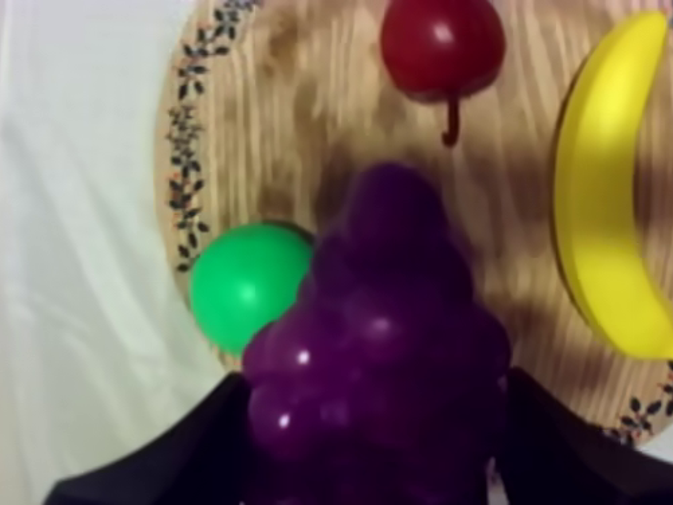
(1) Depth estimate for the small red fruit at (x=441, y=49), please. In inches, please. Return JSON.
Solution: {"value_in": 7.2}
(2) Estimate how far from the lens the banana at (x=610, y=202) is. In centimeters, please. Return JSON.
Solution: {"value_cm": 18.4}
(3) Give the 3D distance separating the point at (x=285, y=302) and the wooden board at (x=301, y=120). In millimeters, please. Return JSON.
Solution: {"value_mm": 94}
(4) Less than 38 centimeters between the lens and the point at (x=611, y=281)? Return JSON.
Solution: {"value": true}
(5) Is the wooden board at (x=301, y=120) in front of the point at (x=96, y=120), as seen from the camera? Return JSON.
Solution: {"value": true}
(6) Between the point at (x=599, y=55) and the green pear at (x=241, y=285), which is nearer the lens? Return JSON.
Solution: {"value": "point at (x=599, y=55)"}
